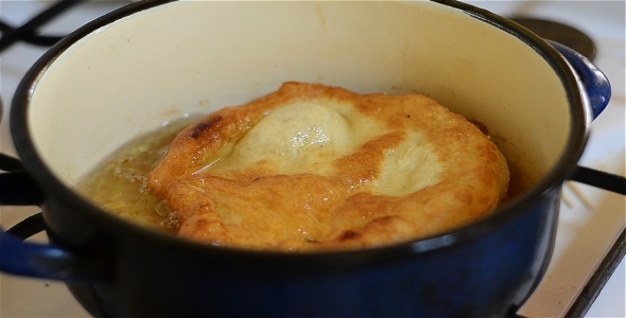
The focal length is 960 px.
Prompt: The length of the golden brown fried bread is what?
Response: Somewhere around 162 millimeters.

